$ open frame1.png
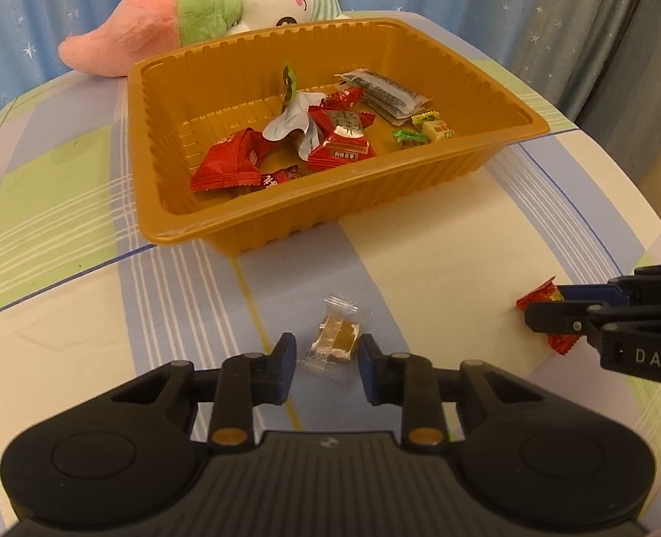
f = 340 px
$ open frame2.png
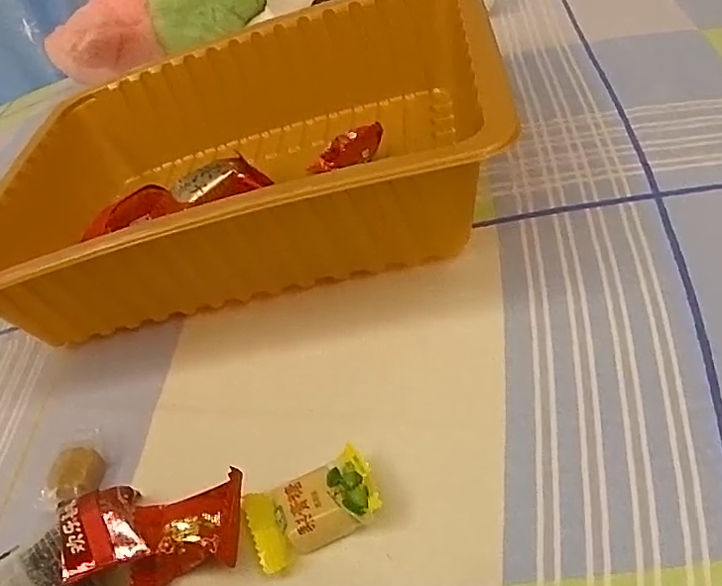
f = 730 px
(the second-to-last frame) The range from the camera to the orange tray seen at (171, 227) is 12.3 cm.
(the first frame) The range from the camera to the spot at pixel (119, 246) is 19.7 cm.
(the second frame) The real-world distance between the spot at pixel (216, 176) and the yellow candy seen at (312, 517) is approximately 19.6 cm.
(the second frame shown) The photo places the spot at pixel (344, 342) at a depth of 30.1 cm.
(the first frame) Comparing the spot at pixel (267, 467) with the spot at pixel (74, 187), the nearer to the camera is the spot at pixel (267, 467).
